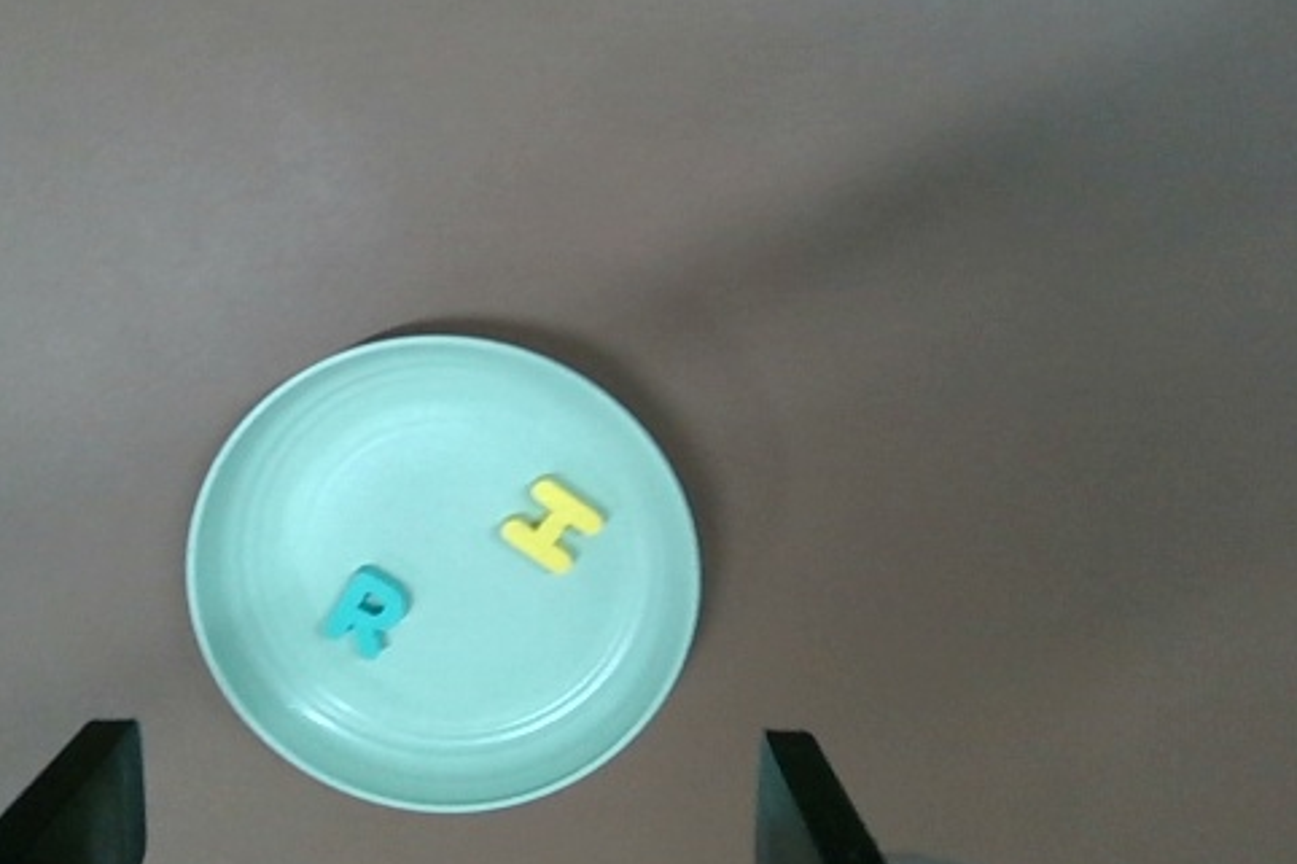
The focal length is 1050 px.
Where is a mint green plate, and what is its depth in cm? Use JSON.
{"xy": [388, 458], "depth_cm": 41.9}
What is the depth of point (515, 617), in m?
0.432
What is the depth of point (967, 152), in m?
0.393
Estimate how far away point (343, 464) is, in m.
0.420
